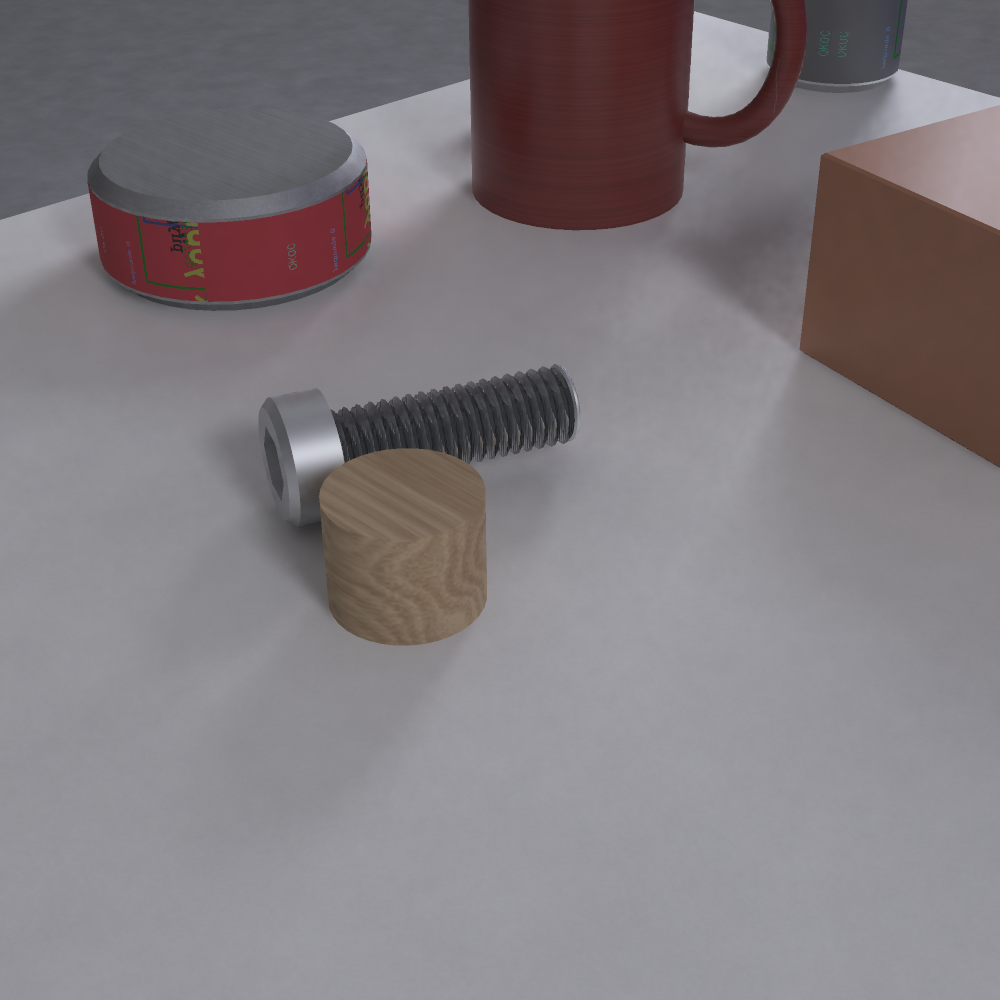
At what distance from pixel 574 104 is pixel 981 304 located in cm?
16.4

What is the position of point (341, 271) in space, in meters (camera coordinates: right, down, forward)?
(-0.048, -0.069, 0.471)

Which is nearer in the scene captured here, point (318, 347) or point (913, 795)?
point (913, 795)

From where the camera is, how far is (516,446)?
376mm

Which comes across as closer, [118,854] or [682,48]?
[118,854]

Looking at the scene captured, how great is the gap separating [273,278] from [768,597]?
190 mm

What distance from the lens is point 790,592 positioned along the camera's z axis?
13.54 inches

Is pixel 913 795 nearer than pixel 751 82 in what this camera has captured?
Yes

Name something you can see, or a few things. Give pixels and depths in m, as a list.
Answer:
- bolt (410,424): 0.362 m
- can (231,208): 0.442 m

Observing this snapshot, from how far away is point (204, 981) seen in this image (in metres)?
0.26

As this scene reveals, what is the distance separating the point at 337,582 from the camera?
329 millimetres

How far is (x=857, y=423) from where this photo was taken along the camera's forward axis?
40.4 centimetres

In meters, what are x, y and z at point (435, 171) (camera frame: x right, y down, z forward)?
(-0.023, -0.117, 0.552)

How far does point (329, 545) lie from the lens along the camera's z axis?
0.33 meters

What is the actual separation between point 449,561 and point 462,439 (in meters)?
0.06

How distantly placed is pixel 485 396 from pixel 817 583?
0.293 feet

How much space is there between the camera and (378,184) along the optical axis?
1.779 feet

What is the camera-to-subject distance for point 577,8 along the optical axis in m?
0.47
